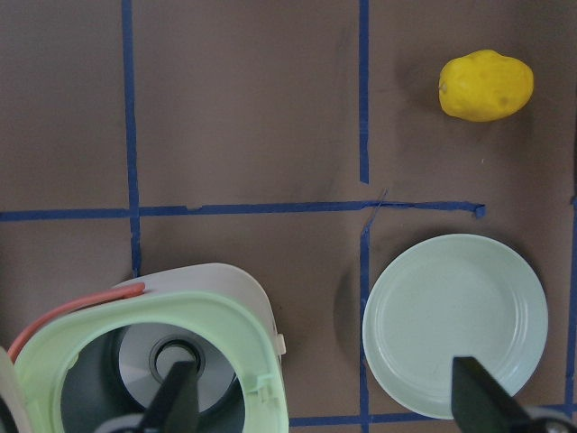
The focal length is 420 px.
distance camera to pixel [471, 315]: 0.456 meters
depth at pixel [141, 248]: 0.445 meters
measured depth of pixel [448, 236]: 0.434 meters
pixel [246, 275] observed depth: 0.410 meters
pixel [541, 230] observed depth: 0.460 meters
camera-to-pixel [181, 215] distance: 0.443 meters
